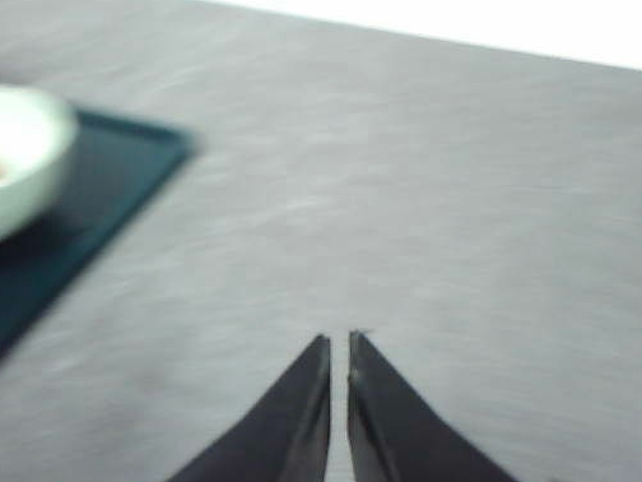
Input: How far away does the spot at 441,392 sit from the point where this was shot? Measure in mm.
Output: Approx. 291 mm
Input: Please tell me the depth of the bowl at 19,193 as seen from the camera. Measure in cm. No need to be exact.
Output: Approx. 31 cm
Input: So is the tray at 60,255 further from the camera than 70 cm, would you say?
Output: No
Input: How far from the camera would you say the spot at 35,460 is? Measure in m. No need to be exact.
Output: Approx. 0.25 m
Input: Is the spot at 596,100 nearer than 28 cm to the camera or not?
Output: No
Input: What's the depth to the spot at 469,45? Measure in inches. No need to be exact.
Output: Approx. 26 in
